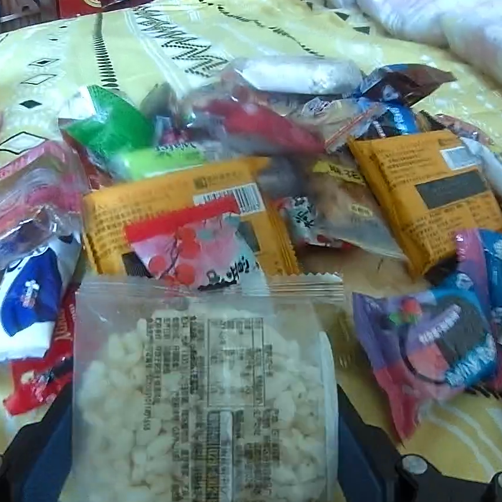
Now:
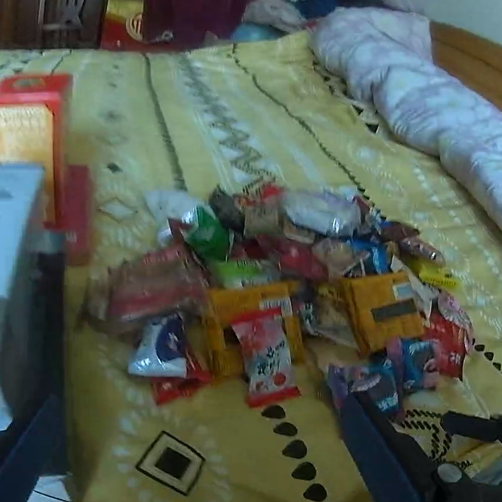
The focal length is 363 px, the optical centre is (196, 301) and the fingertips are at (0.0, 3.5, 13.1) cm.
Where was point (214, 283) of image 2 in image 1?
[114, 184]
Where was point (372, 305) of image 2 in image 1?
[416, 178]
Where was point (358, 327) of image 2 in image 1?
[400, 218]
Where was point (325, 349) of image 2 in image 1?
[343, 269]
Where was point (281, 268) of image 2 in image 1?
[235, 143]
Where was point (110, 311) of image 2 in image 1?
out of view
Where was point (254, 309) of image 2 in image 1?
[181, 208]
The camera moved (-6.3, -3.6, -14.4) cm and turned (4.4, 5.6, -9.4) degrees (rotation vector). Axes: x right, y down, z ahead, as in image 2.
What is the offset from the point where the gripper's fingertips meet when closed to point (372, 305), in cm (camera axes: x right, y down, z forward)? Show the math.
Match in image 1: (416, 178)
Lens distortion: too large to triangulate
Depth by eye ≈ 30.5 cm
Right of the camera ≈ 16.2 cm
Down from the camera ≈ 0.4 cm
From the fingertips = (right, down, depth) − fingertips = (16.2, 0.4, 30.5) − (0.0, 3.5, 13.1) = (16.2, -3.1, 17.4) cm
Between the fingers? no
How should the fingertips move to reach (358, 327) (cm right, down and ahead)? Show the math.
Match in image 1: (400, 218)
Lens distortion: too large to triangulate
Depth by eye ≈ 30.2 cm
Right of the camera ≈ 14.6 cm
Down from the camera ≈ 2.4 cm
From the fingertips = (right, down, depth) − fingertips = (14.6, 2.4, 30.2) − (0.0, 3.5, 13.1) = (14.6, -1.1, 17.1) cm
Between the fingers? no
